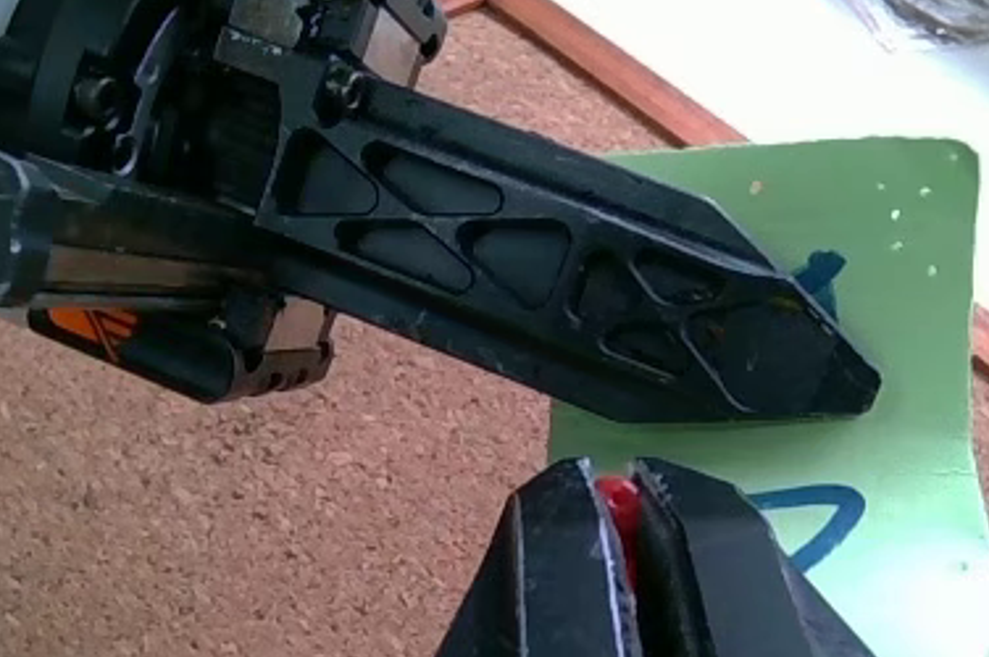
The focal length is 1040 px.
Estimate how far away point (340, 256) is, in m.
0.12
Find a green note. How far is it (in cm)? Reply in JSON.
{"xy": [879, 416], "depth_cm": 12.2}
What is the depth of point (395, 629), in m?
0.19
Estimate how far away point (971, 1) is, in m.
0.35
